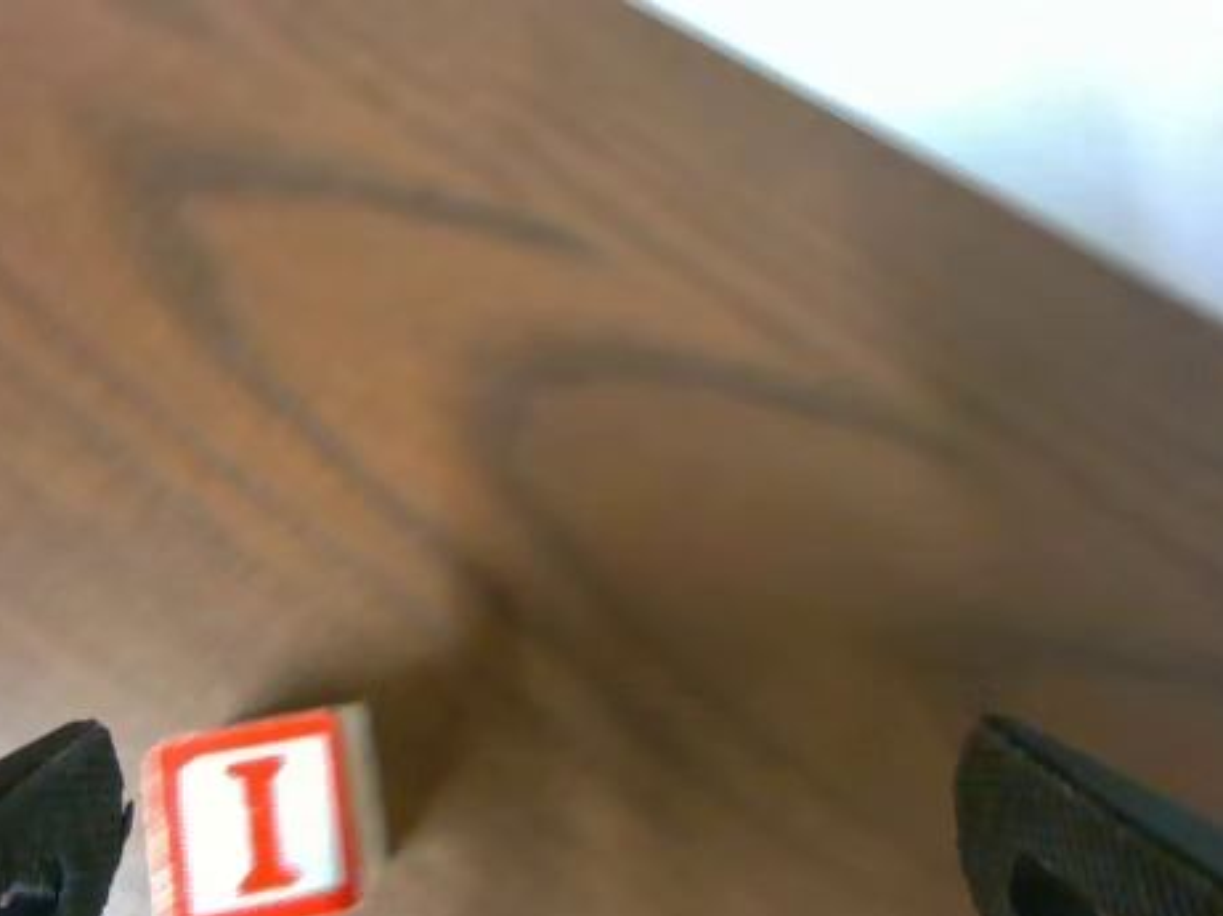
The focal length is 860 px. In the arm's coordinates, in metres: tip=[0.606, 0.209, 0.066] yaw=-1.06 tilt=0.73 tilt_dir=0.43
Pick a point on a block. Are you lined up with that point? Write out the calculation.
Block: at (263, 832)
Where the gripper would land if it went straight down: (501, 768)
Gap right in the picture ≈ -0.037 m
Gap up in the picture ≈ -0.008 m
Picture right, in the arm's axes = (cos(yaw), sin(yaw)) = (cos(-1.06), sin(-1.06)) = (0.489, -0.872)
Picture up, in the arm's axes = (-sin(yaw), cos(yaw)) = (0.872, 0.489)
Move = gap right · picture right + gap up · picture up = -0.037 · (0.489, -0.872) + (-0.008) · (0.872, 0.489) = (-0.025, 0.028) m
New position = tip + move = (0.606, 0.209) + (-0.025, 0.028) = (0.581, 0.237) m
Length of the move = √((-0.025)² + 0.028²) = 0.038 m
Lined up (within 0.02 m)? 0.038 ≥ 0.02, so no
